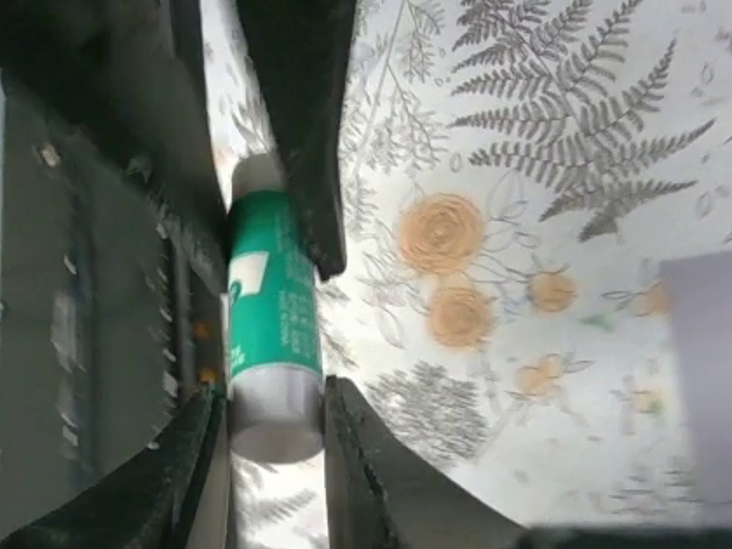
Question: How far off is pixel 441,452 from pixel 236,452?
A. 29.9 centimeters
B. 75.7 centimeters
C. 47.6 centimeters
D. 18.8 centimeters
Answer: D

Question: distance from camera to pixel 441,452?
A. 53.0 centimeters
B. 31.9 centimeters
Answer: B

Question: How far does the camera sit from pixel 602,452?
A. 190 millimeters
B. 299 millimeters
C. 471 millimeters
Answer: B

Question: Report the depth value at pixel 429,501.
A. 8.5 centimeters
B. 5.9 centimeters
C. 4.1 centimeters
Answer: A

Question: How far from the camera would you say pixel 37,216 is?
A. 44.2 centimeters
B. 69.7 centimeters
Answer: A

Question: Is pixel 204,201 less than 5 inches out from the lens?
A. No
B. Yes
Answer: A

